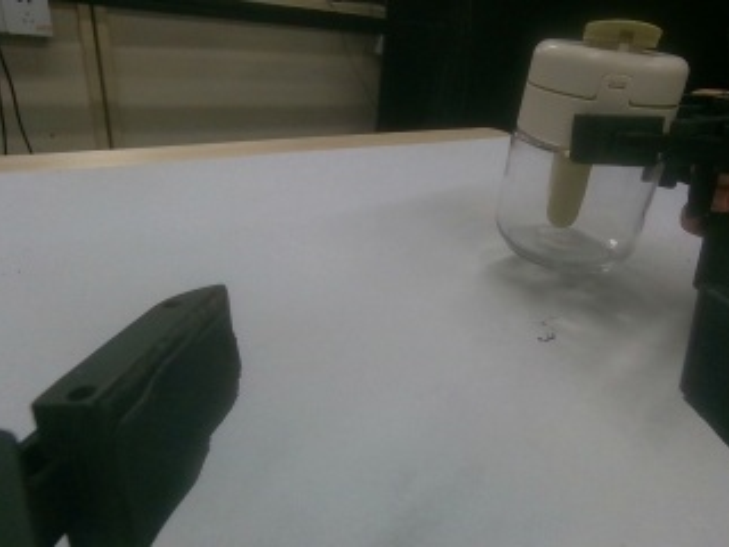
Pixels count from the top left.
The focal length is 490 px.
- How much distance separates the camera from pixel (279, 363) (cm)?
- Close to 22.2 cm.
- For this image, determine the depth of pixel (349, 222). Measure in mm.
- Its depth is about 354 mm.
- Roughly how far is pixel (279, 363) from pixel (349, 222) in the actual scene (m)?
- They're about 0.155 m apart.
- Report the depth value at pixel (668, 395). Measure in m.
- 0.232 m, roughly.
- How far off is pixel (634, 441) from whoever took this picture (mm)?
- Close to 204 mm.
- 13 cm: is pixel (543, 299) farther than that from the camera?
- Yep.
